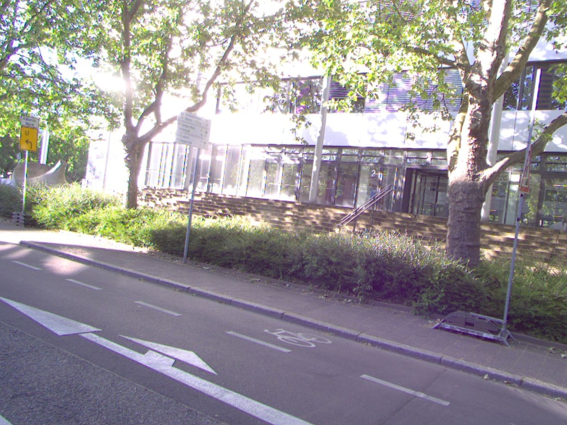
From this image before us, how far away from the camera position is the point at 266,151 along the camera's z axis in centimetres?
2750

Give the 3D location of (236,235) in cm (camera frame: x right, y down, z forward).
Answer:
(-120, 58, 1218)

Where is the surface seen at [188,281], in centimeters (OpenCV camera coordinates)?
(-188, 134, 939)

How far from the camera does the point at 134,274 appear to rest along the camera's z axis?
9792 mm

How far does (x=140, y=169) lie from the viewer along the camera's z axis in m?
14.6

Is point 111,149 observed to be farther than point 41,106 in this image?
Yes

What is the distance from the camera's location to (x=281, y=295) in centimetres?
890

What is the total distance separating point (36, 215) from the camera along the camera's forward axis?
15.8 meters

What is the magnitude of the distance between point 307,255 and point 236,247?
217cm

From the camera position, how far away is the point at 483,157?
8.44 meters

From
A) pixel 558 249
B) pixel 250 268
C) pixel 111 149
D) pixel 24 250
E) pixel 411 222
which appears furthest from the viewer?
pixel 111 149

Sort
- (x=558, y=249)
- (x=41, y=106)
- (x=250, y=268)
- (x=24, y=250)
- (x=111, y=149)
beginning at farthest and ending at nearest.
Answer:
(x=111, y=149) → (x=41, y=106) → (x=558, y=249) → (x=24, y=250) → (x=250, y=268)

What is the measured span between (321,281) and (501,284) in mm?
3486

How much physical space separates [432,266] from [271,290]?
3.21 metres

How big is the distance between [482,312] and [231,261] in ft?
18.9

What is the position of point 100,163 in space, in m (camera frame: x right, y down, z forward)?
(-14.12, -3.66, 37.20)

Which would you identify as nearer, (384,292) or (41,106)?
(384,292)

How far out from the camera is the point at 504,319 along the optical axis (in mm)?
7356

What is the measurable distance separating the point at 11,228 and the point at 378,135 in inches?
630

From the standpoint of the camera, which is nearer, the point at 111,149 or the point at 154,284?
the point at 154,284

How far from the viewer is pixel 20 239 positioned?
1300 cm

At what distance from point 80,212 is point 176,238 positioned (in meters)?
4.69

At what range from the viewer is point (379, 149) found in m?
23.1
